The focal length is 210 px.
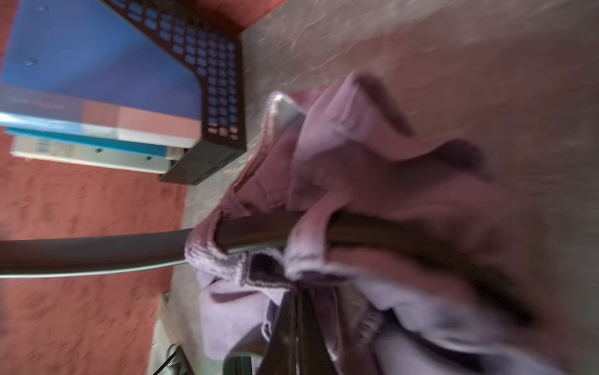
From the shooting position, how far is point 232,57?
46.1 cm

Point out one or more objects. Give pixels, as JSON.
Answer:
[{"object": "belt", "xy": [97, 250]}]

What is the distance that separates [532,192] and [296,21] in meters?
0.374

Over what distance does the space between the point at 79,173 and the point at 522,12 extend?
0.811 m

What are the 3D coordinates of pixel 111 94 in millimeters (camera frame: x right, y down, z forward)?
(-295, -134, 334)

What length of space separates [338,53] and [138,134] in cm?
33.4

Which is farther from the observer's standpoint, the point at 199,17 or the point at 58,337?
the point at 58,337

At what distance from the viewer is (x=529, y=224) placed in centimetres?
14.5

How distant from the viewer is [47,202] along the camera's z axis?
0.492 metres

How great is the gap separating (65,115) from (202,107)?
0.185m

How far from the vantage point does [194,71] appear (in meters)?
0.394

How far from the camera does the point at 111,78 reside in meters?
0.341

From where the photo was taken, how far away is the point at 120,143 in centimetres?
43.7

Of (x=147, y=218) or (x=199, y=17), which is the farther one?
(x=147, y=218)

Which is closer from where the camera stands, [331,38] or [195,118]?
[331,38]

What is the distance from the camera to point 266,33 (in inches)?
16.43

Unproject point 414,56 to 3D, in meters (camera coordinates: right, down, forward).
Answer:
(0.120, -0.121, 0.212)

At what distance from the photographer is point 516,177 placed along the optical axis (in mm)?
152
